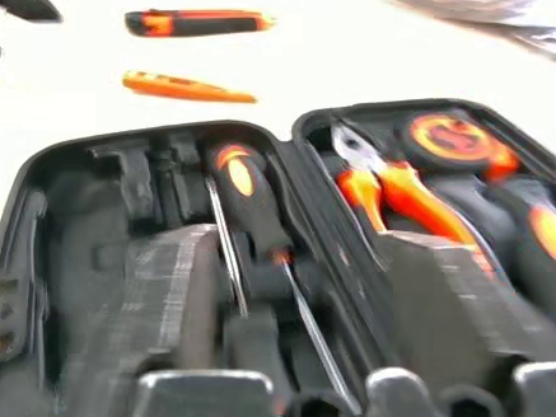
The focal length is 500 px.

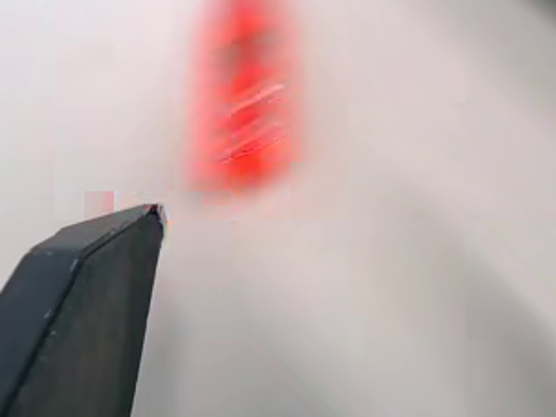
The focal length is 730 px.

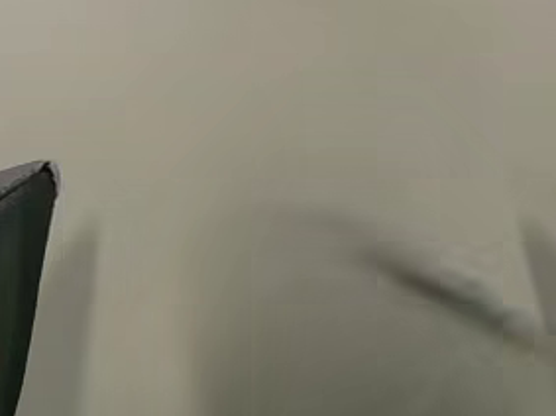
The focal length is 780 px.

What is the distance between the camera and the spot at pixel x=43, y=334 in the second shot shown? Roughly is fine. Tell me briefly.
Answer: 7 cm, roughly.
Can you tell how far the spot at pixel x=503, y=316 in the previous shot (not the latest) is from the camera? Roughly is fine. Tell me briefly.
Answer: Close to 13 cm.
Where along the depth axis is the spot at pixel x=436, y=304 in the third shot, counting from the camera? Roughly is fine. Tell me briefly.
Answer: I'd say 12 cm.
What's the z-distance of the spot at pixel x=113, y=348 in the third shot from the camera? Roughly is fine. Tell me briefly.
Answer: It's roughly 11 cm from the lens.
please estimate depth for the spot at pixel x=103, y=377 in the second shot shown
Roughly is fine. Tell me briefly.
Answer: Roughly 8 cm from the viewpoint.
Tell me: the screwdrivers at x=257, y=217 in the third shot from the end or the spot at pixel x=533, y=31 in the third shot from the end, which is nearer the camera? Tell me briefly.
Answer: I'd say the screwdrivers at x=257, y=217 in the third shot from the end.
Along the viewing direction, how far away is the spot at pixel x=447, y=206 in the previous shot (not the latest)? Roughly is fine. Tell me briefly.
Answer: Around 15 cm.
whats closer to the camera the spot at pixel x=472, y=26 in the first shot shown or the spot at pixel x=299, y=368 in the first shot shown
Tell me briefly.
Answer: The nearer one is the spot at pixel x=299, y=368 in the first shot shown.
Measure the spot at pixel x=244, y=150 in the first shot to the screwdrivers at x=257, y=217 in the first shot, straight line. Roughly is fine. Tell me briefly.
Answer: Looks like 6 cm.
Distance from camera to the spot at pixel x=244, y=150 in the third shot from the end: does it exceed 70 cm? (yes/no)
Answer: No.
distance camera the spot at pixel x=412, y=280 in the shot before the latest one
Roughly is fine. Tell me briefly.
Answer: Somewhere near 14 cm.
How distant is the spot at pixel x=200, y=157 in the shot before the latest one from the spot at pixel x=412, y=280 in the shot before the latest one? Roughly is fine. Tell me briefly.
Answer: Looks like 5 cm.
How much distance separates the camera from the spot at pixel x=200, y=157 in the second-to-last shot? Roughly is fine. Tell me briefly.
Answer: I'd estimate 16 cm.
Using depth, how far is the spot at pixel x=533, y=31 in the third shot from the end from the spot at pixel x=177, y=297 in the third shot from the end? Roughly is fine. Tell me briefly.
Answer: Looks like 48 cm.
